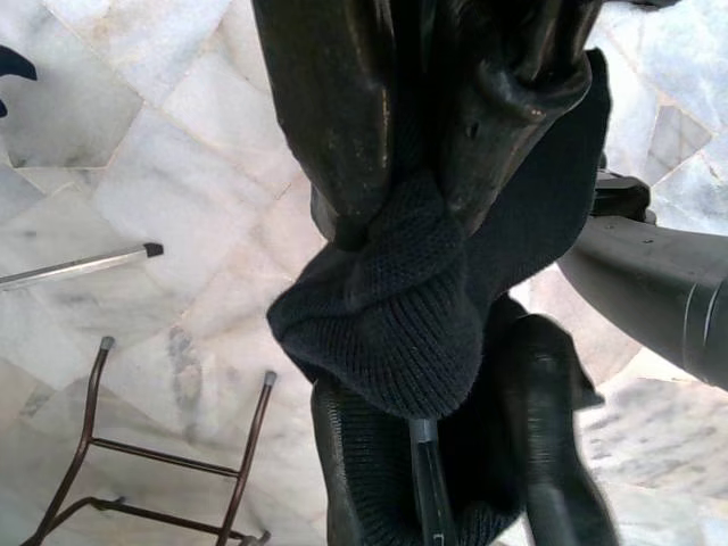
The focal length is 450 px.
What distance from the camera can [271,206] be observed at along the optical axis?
0.849 m

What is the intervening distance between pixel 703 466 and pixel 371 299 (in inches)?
48.80

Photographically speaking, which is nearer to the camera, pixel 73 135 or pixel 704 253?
pixel 704 253

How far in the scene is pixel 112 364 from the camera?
105.9cm

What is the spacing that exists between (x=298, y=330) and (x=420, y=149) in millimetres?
39

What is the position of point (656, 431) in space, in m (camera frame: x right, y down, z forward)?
(0.618, 0.319, 0.957)

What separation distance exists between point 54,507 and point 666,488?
1334 millimetres

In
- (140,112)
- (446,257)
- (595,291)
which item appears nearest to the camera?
(446,257)

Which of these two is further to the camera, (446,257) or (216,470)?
(216,470)

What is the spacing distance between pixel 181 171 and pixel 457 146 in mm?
866

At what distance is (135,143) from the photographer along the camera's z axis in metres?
0.820

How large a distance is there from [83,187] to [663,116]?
1.022 meters

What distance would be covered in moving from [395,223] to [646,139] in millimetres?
808

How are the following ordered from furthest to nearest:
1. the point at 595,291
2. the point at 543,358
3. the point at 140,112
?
the point at 140,112
the point at 595,291
the point at 543,358

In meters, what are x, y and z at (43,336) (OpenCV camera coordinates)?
(-0.744, 0.127, 1.042)

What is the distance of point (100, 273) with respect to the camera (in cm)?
94.5

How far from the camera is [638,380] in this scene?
2.974 ft

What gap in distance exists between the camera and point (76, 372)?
3.549 feet

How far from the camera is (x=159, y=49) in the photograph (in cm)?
74.5

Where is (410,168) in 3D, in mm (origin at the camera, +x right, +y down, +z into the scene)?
(7, -17, 68)

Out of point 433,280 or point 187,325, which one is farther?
point 187,325

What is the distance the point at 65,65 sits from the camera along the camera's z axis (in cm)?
77.6

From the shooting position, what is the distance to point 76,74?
78.0 centimetres
